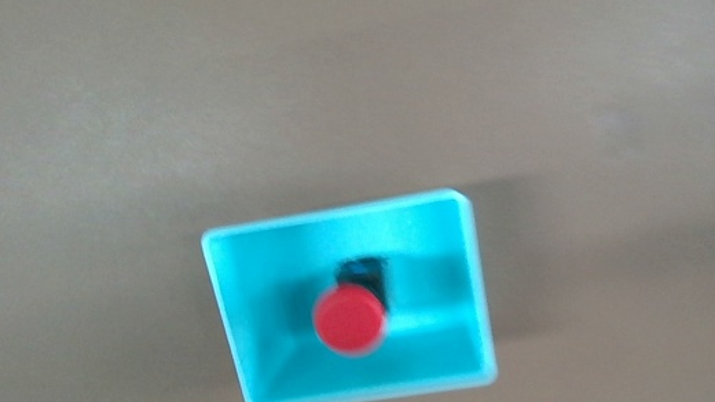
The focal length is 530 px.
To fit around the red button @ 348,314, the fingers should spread 3.8 cm.
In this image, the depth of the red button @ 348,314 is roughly 28.3 cm.
